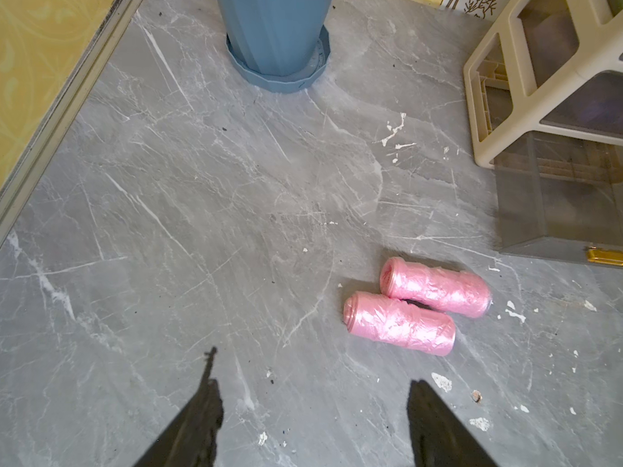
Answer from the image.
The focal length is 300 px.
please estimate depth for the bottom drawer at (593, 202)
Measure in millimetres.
391 millimetres
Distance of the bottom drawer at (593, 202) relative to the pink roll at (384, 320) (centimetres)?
34.2 centimetres
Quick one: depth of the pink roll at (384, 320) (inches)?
10.7 inches
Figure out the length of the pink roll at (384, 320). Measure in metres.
0.103 metres
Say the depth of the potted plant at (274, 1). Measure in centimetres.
27.5 centimetres
